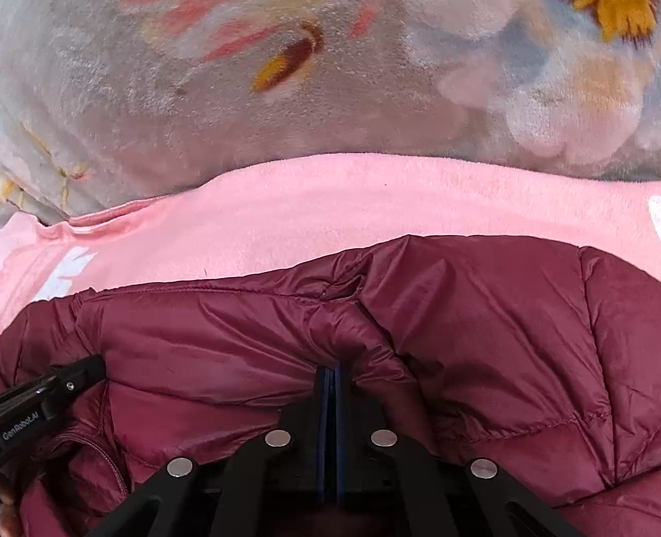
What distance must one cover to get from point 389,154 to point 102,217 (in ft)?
1.019

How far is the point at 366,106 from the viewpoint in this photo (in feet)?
0.575

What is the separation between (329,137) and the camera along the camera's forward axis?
0.654 ft

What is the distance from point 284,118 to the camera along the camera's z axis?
18.8 cm

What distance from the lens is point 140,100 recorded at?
0.168 m

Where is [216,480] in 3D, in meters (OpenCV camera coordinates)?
(-0.029, 0.051, 0.061)

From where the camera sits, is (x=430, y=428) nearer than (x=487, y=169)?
Yes

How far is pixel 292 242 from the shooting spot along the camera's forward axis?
0.159 metres

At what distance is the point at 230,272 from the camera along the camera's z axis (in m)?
0.156

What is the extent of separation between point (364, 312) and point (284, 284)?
35 mm

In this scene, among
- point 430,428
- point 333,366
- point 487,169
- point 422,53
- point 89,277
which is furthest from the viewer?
point 89,277

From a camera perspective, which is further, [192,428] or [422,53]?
[422,53]

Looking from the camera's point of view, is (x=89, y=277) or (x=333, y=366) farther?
(x=89, y=277)

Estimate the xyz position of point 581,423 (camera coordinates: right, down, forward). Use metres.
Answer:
(0.079, 0.047, 0.066)

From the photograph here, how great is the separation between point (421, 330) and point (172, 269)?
149 millimetres

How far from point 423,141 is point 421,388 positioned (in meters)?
0.160

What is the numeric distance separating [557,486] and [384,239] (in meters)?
0.124

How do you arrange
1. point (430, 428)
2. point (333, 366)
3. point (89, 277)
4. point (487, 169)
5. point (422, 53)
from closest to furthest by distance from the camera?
point (430, 428) → point (333, 366) → point (422, 53) → point (487, 169) → point (89, 277)

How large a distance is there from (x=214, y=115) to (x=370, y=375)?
7.34 inches

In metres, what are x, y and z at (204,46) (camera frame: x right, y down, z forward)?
(-0.072, -0.129, 0.137)

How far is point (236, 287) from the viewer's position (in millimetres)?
132

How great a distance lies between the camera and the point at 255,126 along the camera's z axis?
194 mm

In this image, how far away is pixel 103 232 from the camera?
284 mm
